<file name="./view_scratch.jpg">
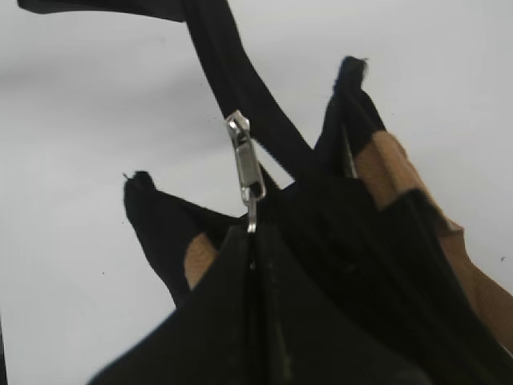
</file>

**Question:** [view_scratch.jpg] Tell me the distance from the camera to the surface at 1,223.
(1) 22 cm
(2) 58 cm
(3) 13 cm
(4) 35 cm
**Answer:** 4

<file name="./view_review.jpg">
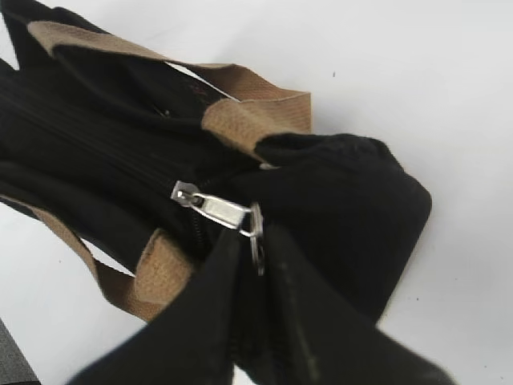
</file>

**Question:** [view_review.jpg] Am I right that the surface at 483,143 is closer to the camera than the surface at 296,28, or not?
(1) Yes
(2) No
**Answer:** 1

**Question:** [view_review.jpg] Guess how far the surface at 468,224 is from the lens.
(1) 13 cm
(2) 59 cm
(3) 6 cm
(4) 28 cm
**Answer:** 4

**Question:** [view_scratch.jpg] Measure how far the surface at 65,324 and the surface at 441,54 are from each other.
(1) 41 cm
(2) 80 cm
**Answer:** 1

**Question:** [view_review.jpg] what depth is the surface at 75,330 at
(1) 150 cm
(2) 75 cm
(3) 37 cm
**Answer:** 3

